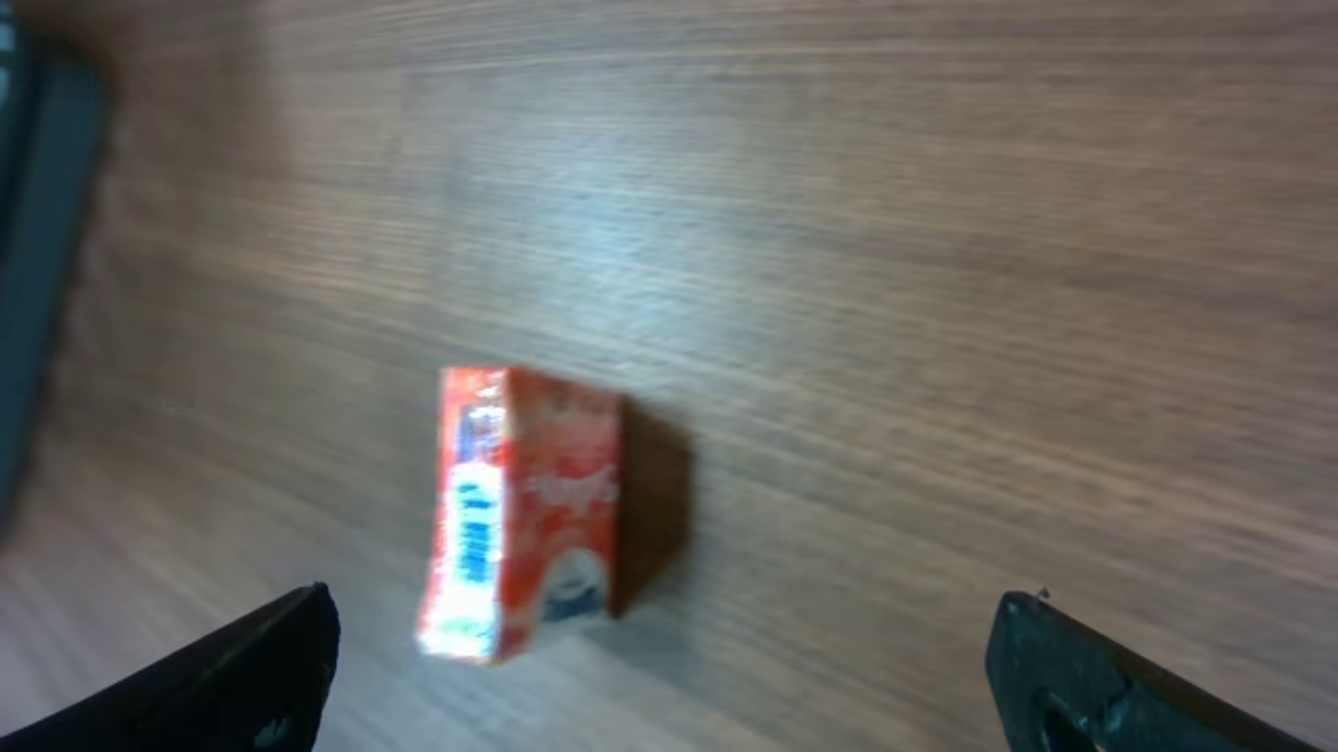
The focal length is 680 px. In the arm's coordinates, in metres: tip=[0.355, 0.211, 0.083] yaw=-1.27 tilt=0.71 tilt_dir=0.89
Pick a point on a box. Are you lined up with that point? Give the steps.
Box: at (527, 439)
Where the gripper would land if lowered straight down: (820, 554)
Error right in the image ≈ -0.061 m
Error up in the image ≈ 0.029 m
Image right, in the arm's axes = (cos(yaw), sin(yaw)) = (cos(-1.27), sin(-1.27)) = (0.296, -0.955)
Image up, in the arm's axes = (-sin(yaw), cos(yaw)) = (0.955, 0.296)
Move = error right * image right + error up * image up = -0.061 * (0.296, -0.955) + 0.029 * (0.955, 0.296) = (0.010, 0.067) m
Goal = tip + move = (0.355, 0.211) + (0.010, 0.067) = (0.365, 0.278) m
Length of the move = sqrt(0.010^2 + 0.067^2) = 0.068 m
Lined up (within 0.02 m)? 0.068 >= 0.02, so no
